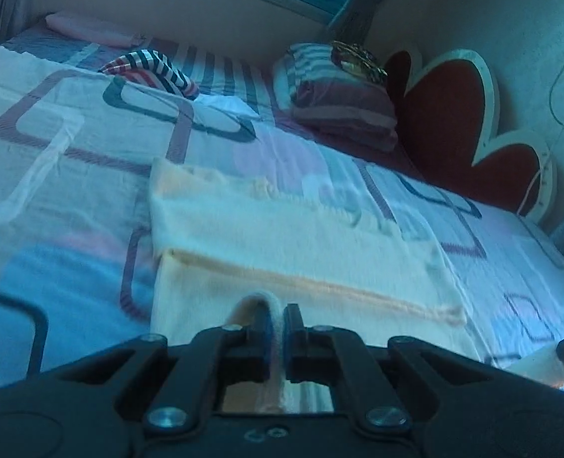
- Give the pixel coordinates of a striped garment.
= (153, 72)
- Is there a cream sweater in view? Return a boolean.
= True
